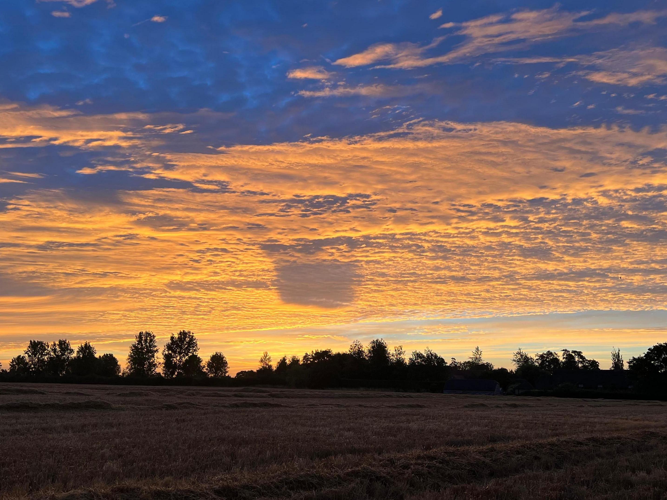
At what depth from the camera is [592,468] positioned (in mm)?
15303

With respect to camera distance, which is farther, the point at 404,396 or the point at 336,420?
the point at 404,396

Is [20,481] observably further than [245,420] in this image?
No

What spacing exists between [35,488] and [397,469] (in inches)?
304

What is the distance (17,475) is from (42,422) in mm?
13692

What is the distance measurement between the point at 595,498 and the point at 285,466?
6.58m

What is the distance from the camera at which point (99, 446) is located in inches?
685

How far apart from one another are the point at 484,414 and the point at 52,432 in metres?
25.1

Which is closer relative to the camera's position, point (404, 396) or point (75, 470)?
point (75, 470)

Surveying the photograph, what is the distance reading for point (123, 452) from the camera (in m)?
16.2

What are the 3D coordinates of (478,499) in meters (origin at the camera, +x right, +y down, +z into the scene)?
(2.80, 4.83, 11.44)

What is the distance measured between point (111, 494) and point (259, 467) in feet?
13.7

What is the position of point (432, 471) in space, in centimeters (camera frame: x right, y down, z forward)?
(235, 525, 1404)

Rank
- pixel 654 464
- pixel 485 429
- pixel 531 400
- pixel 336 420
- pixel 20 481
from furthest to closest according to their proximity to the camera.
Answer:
pixel 531 400, pixel 336 420, pixel 485 429, pixel 654 464, pixel 20 481

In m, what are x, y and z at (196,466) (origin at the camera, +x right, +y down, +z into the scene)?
(-3.25, 5.14, 14.00)

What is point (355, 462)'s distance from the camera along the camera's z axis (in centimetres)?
1458

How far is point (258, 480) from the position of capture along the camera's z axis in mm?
11973

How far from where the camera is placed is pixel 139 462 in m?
14.5

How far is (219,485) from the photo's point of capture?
11337mm

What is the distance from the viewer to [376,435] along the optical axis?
70.7ft

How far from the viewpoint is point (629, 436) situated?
2186 cm

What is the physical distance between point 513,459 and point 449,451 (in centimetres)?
176

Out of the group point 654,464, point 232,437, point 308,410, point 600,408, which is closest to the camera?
point 654,464
